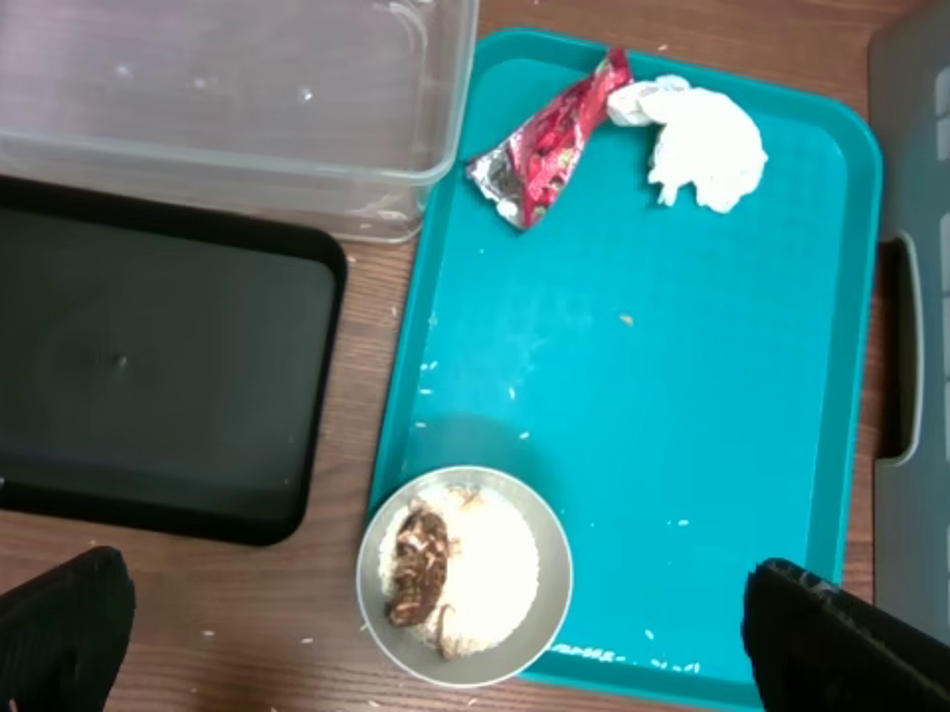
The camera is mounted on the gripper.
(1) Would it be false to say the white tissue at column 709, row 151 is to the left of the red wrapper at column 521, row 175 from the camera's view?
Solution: yes
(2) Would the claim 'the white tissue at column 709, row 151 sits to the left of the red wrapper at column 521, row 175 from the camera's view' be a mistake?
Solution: yes
